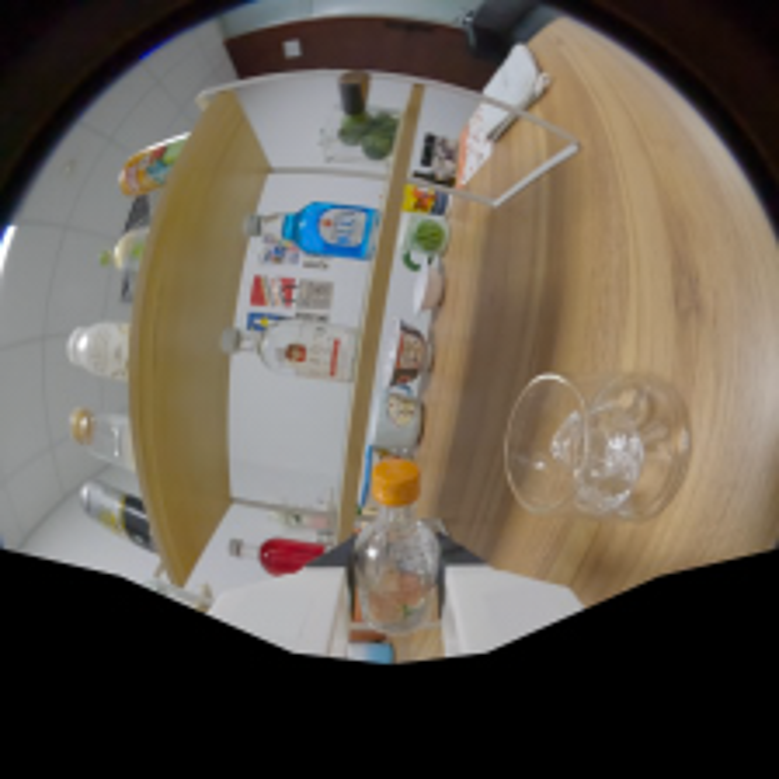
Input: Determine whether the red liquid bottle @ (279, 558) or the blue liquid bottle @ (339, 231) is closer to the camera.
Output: the blue liquid bottle
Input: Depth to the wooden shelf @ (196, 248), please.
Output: around 204 mm
